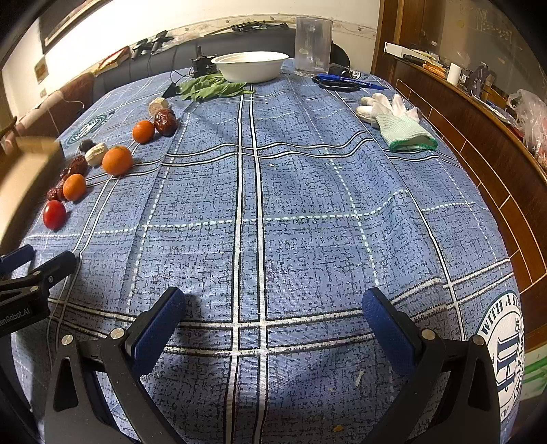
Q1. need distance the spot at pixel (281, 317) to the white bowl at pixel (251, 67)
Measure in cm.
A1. ~36.5 cm

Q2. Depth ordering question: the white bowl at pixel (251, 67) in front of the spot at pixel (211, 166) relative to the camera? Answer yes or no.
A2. no

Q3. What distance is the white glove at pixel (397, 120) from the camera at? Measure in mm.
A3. ~197 mm

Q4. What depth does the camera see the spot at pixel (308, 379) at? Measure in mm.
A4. ~80 mm

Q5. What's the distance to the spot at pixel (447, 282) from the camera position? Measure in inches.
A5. ~4.1 in

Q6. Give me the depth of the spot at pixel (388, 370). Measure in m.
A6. ~0.077 m

